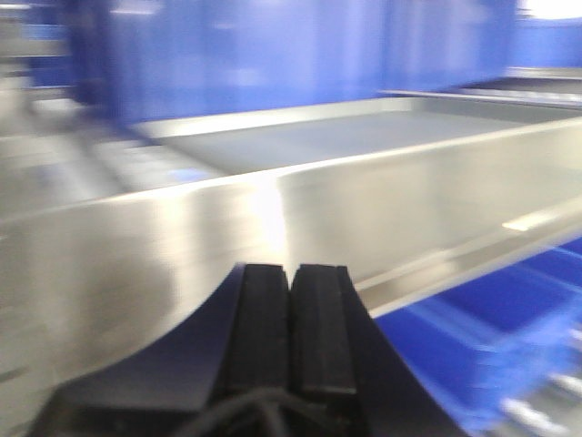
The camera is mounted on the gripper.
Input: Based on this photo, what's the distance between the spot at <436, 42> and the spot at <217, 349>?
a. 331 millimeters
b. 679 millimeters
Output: b
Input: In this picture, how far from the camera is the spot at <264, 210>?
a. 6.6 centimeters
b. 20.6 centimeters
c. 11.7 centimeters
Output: b
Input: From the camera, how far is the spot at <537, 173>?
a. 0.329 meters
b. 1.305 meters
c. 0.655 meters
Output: a
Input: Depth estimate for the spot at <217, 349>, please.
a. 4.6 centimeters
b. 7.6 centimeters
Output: b
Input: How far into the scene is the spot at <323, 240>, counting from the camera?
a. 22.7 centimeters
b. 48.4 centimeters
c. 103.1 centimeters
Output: a
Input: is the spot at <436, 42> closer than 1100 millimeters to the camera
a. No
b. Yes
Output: b
